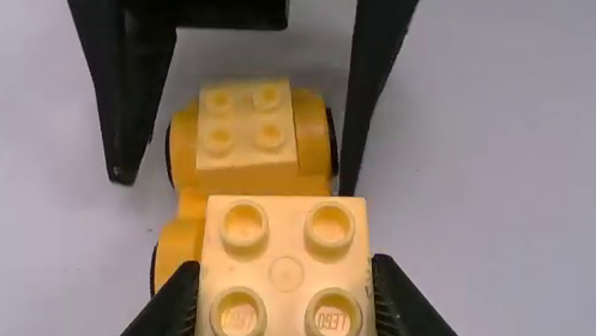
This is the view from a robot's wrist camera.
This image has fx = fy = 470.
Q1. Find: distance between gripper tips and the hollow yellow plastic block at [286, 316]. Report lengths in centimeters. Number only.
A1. 1.1

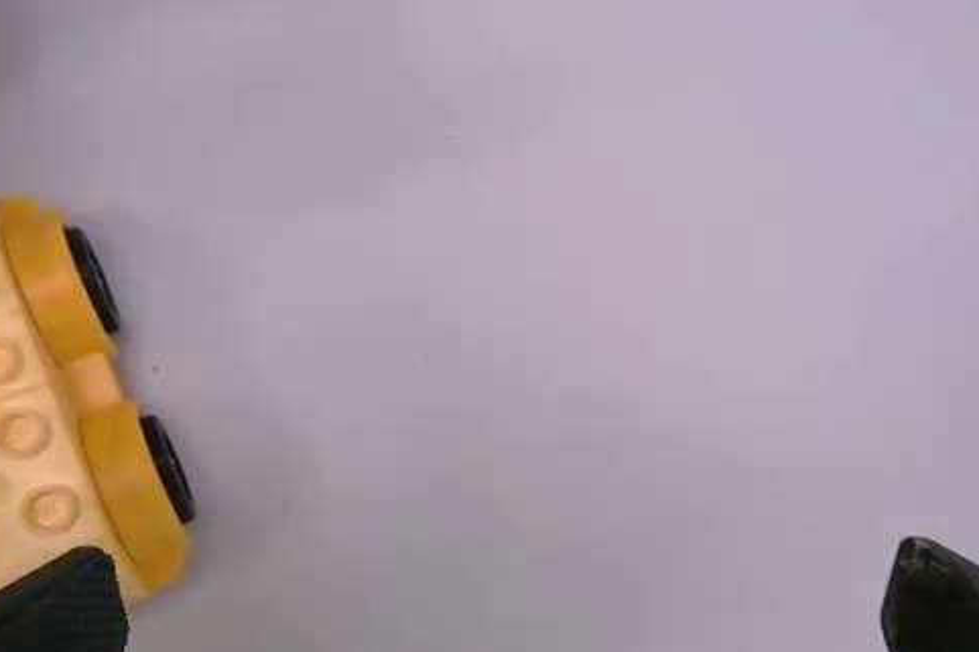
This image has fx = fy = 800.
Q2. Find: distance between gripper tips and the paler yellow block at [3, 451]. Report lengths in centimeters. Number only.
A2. 11.2

